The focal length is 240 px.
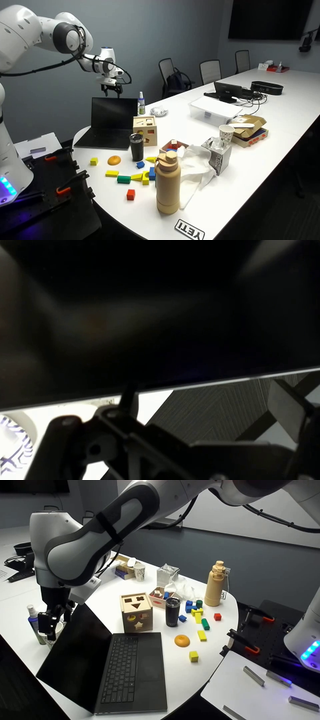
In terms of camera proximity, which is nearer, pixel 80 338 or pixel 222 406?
pixel 80 338

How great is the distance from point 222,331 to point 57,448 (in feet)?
0.427

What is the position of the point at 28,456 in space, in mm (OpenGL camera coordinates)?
(-221, -162, -407)

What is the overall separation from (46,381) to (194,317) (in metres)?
0.112

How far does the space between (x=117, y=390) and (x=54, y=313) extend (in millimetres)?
85

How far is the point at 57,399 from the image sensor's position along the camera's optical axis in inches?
5.93

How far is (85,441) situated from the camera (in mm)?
109

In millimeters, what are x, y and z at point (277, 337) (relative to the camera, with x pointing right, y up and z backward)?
(82, 16, -172)

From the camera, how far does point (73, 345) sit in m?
0.171

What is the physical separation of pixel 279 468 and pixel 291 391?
0.066 m

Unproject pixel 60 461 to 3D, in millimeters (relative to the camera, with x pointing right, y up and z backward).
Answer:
(-35, -35, -84)

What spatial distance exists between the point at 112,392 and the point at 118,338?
0.042 metres

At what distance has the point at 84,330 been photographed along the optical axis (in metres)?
0.178

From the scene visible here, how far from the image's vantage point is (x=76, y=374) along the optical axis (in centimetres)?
15.9

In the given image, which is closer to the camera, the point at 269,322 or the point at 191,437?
the point at 269,322

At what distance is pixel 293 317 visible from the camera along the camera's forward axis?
7.17 inches

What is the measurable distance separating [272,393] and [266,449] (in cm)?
7.0

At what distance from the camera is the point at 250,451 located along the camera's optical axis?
0.305 feet

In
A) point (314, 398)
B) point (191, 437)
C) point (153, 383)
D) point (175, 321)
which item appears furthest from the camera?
point (191, 437)

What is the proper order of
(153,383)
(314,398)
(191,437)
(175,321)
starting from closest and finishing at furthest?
(153,383), (175,321), (314,398), (191,437)

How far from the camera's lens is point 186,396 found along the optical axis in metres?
1.464

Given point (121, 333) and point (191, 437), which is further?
point (191, 437)

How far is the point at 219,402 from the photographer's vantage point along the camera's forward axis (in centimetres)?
152.1
